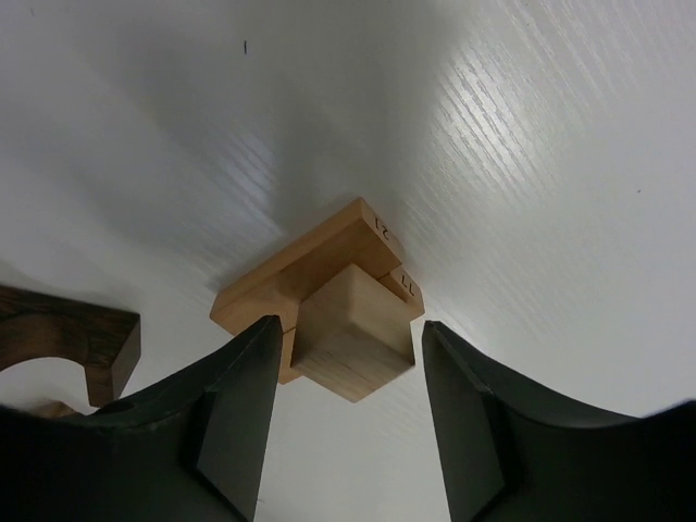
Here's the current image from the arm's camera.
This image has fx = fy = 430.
[request] The arm nudges the dark brown arch block at pixel (92, 336) directly toward the tan cube at pixel (353, 343). In which image direction does the dark brown arch block at pixel (92, 336) move, right or left?
[reply] Right.
[request] Relative to the dark brown arch block at pixel (92, 336), is the camera's pointing error a leftward one?
[reply] No.
